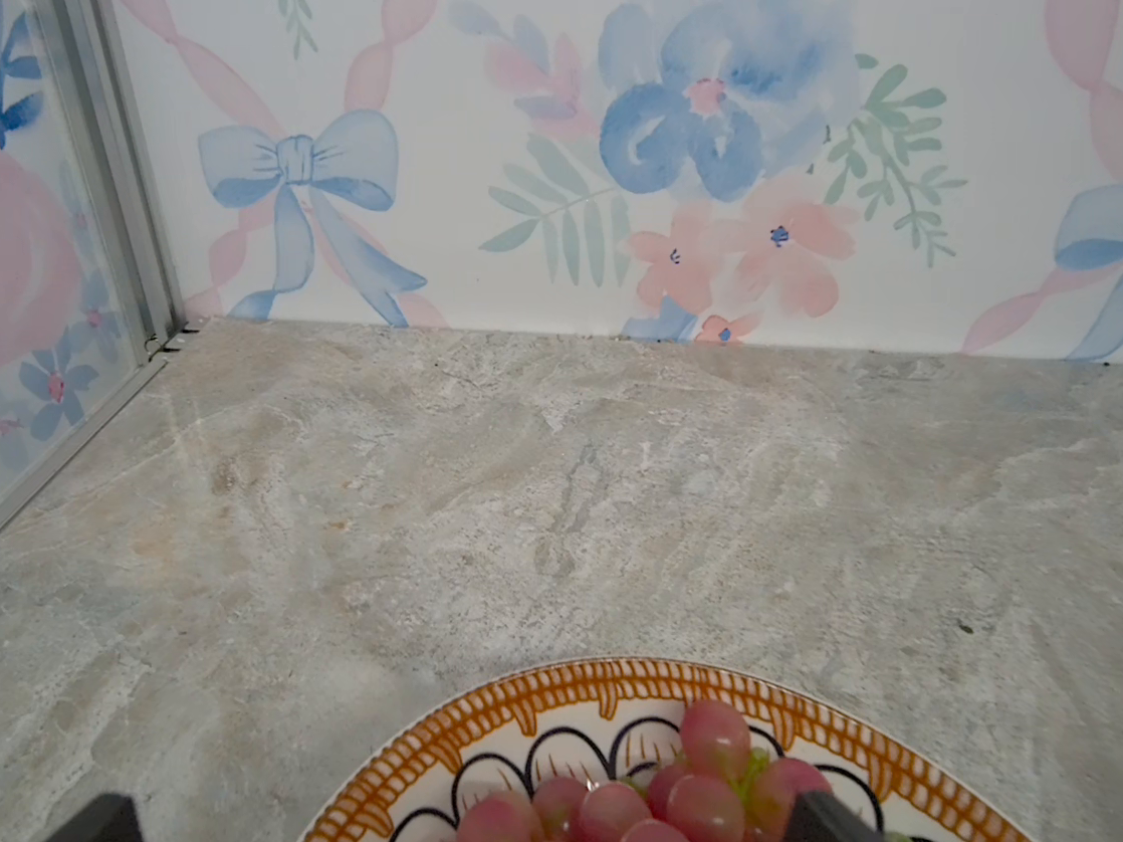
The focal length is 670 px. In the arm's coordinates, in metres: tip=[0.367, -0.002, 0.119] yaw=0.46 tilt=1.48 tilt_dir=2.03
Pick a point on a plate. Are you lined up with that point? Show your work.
Plate: pixel (585, 718)
Where the gripper would land if lowered vertically: below the image
Offset right in the image: about 0.032 m
Offset up in the image: about 0.066 m
Image right, in the arm's axes = (cos(yaw), sin(yaw)) = (cos(0.46), sin(0.46)) = (0.896, 0.444)
Image up, in the arm's axes = (-sin(yaw), cos(yaw)) = (-0.444, 0.896)
Move = offset right * image right + offset up * image up = 0.032 * (0.896, 0.444) + 0.066 * (-0.444, 0.896) = (-0.001, 0.073) m
New position = tip + move = (0.367, -0.002) + (-0.001, 0.073) = (0.366, 0.071) m
Length of the move = sqrt((-0.001)^2 + 0.073^2) = 0.073 m
Lined up (within 0.02 m)? 0.073 >= 0.02, so no
